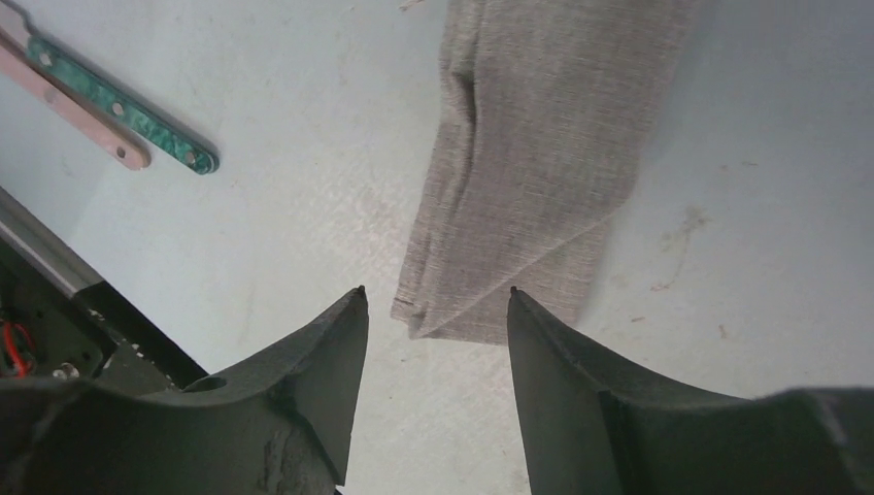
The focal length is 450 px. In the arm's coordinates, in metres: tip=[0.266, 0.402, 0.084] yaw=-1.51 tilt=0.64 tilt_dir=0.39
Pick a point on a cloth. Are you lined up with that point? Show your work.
Cloth: pixel (557, 66)
Where the gripper would land if lowered vertically: (454, 269)
Offset right in the picture ≈ 0.034 m
Offset up in the picture ≈ 0.076 m
Picture right, in the arm's axes = (cos(yaw), sin(yaw)) = (cos(-1.51), sin(-1.51)) = (0.061, -0.998)
Picture up, in the arm's axes = (-sin(yaw), cos(yaw)) = (0.998, 0.061)
Move = offset right · picture right + offset up · picture up = 0.034 · (0.061, -0.998) + 0.076 · (0.998, 0.061) = (0.078, -0.029) m
New position = tip + move = (0.266, 0.402) + (0.078, -0.029) = (0.344, 0.373) m
Length of the move = √(0.078² + (-0.029)²) = 0.083 m
Lined up (within 0.02 m)? 0.083 ≥ 0.02, so no
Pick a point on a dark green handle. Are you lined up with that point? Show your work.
Dark green handle: pixel (46, 56)
Where the gripper would land if lowered vertically: (454, 269)
Offset right in the picture ≈ -0.225 m
Offset up in the picture ≈ 0.089 m
Picture right, in the arm's axes = (cos(yaw), sin(yaw)) = (cos(-1.51), sin(-1.51)) = (0.061, -0.998)
Picture up, in the arm's axes = (-sin(yaw), cos(yaw)) = (0.998, 0.061)
Move = offset right · picture right + offset up · picture up = -0.225 · (0.061, -0.998) + 0.089 · (0.998, 0.061) = (0.075, 0.230) m
New position = tip + move = (0.266, 0.402) + (0.075, 0.230) = (0.341, 0.632) m
Length of the move = √(0.075² + 0.230²) = 0.242 m
Lined up (within 0.02 m)? 0.242 ≥ 0.02, so no
